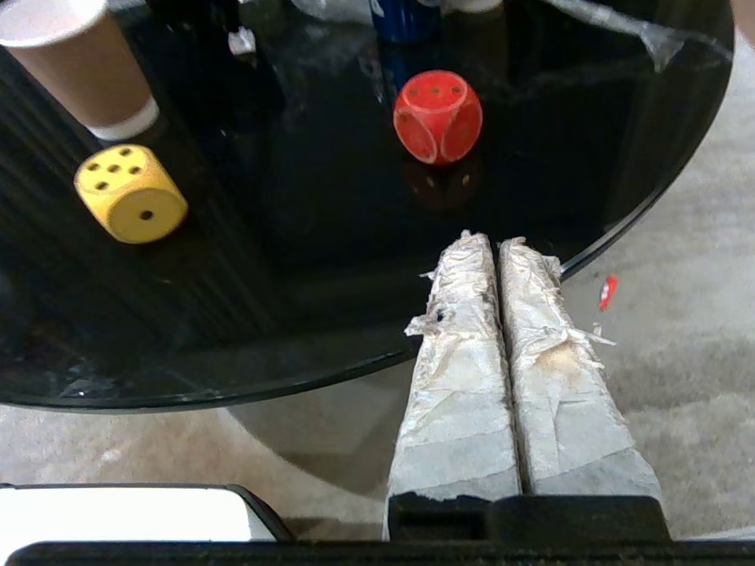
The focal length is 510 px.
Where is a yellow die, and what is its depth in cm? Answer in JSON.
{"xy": [130, 192], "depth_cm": 32.8}
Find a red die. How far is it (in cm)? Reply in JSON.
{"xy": [439, 118], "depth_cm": 35.2}
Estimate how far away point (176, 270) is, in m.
0.348
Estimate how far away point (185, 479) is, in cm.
69.3
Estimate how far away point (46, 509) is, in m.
0.475
